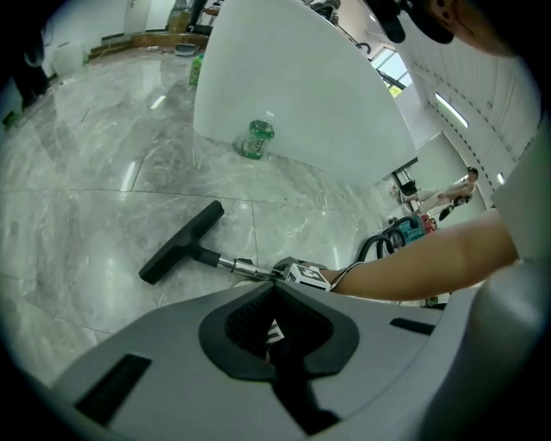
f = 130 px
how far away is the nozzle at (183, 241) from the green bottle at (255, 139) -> 43.2cm
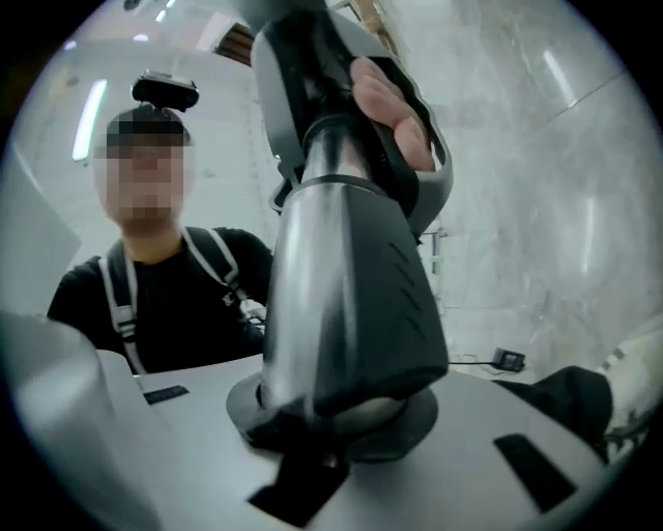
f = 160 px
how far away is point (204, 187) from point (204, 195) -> 14.3cm
